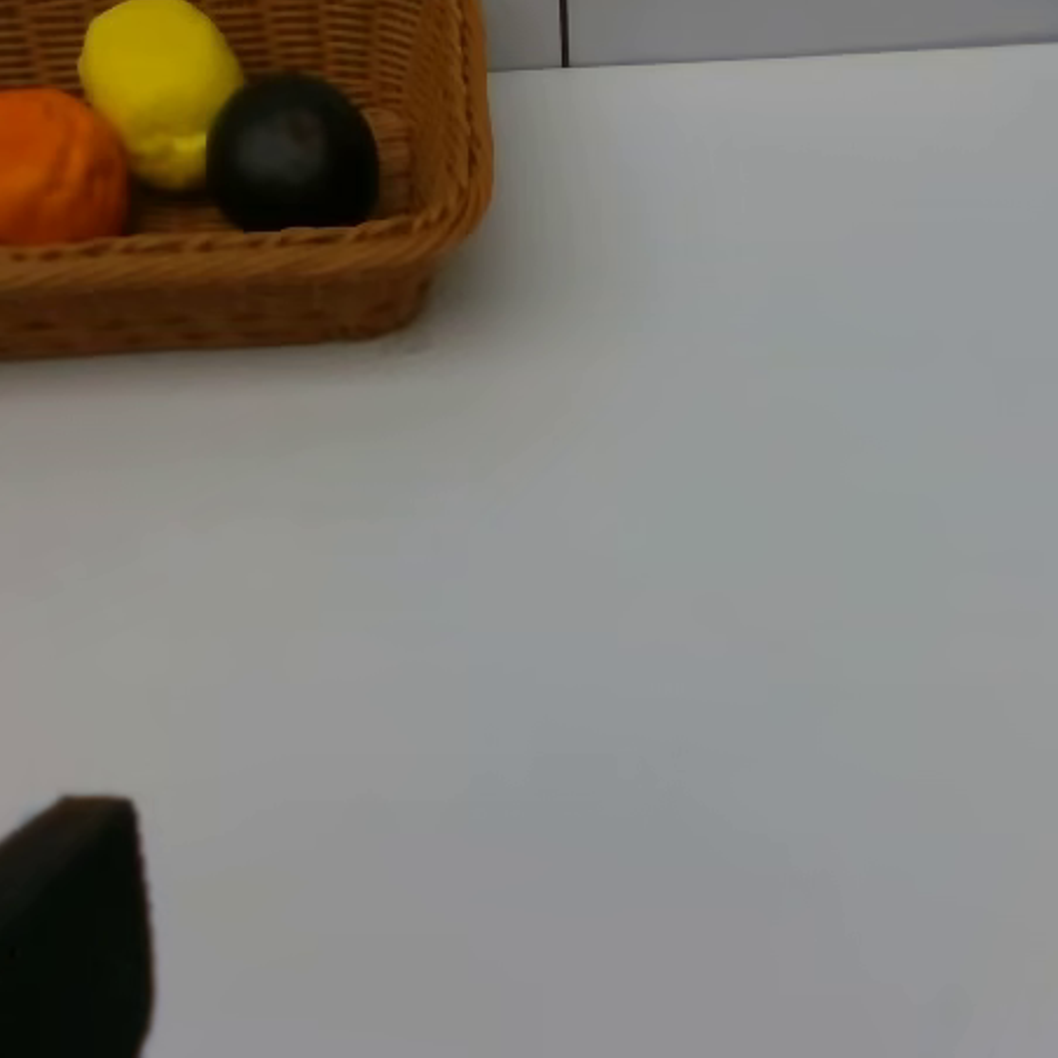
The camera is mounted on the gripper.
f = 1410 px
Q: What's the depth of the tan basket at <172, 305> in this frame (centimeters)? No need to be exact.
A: 50
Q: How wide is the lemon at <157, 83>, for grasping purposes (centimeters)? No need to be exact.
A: 6
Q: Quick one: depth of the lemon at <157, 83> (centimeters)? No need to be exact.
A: 53
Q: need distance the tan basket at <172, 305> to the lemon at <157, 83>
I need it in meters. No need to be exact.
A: 0.09
